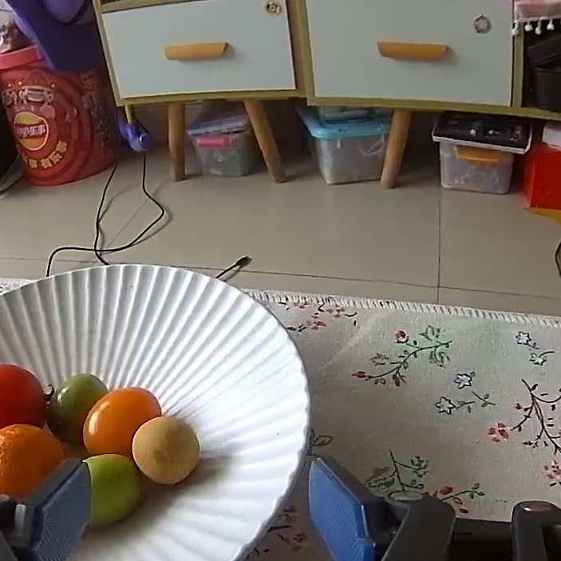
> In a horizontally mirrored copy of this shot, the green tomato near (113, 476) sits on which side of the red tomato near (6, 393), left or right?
left
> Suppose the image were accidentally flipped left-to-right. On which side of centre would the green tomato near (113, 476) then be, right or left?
right
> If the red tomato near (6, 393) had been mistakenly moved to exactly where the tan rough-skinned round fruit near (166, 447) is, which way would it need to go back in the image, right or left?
left
